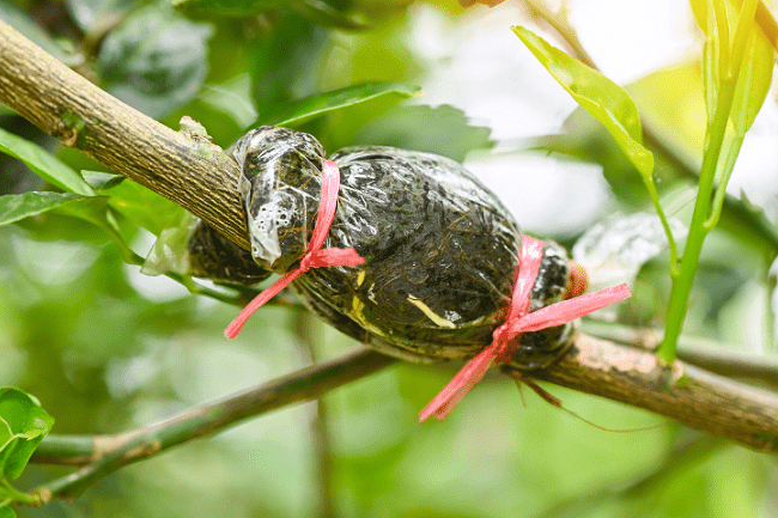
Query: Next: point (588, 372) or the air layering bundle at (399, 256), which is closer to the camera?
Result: the air layering bundle at (399, 256)
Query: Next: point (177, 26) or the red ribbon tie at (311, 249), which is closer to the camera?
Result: the red ribbon tie at (311, 249)
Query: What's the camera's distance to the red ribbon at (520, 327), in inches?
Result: about 9 in
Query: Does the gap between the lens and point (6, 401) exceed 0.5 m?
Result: no
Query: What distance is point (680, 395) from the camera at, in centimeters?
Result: about 28 cm
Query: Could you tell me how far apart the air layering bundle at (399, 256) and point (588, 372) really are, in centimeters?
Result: about 10 cm
